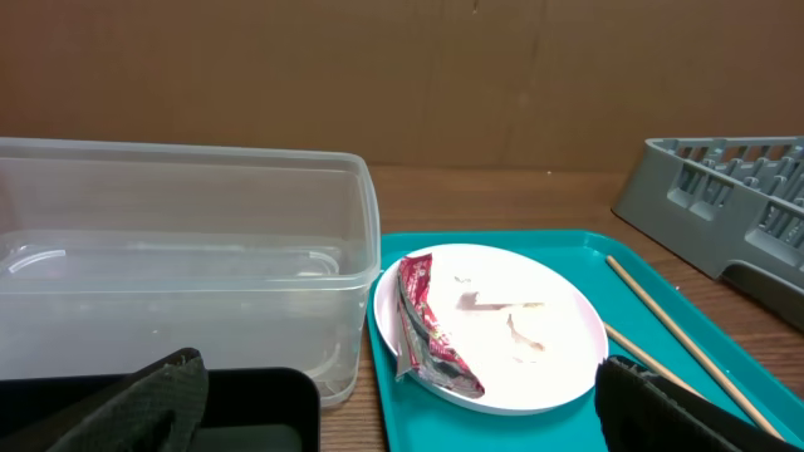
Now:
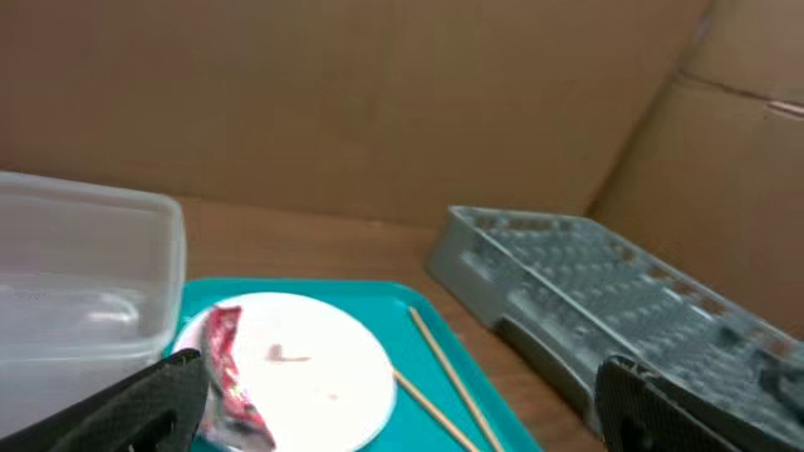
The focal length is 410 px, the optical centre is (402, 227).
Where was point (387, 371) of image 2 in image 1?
[595, 320]
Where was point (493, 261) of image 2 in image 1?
[711, 198]
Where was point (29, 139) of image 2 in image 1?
[241, 132]
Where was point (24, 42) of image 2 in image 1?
[230, 47]
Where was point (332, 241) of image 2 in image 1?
[506, 194]
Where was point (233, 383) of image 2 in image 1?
[432, 328]
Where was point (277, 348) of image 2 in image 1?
[472, 296]
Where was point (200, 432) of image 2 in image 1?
[410, 370]
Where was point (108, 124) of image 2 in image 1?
[294, 107]
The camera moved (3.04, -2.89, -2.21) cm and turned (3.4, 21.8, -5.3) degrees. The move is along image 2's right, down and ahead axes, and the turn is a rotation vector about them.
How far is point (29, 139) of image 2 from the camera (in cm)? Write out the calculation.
Same point in image 1: (241, 132)
Lens distortion: small
With the camera's turn undone = (241, 132) rotated by (-3.4, -21.8, 5.3) degrees = (34, 109)
Disparity in y = 109 - 139 = -30 px
Pixels from centre = 109 - 227 = -118 px
Depth = (focal length * move down - pixels from centre * move ahead) / disparity = (410 * (-2.89) - (-118) * (-2.21)) / (-30) = (-1184.9 - 260.78) / (-30) = -1445.68 / (-30) = 48.2 cm
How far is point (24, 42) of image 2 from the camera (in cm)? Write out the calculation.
Same point in image 1: (230, 47)
Lens distortion: small
With the camera's turn undone = (230, 47) rotated by (-3.4, -21.8, 5.3) degrees = (32, 4)
Disparity in y = 4 - 42 = -38 px
Pixels from centre = 4 - 227 = -223 px
Depth = (focal length * move down - pixels from centre * move ahead) / disparity = (410 * (-2.89) - (-223) * (-2.21)) / (-38) = (-1184.9 - 492.83) / (-38) = -1677.73 / (-38) = 44.2 cm
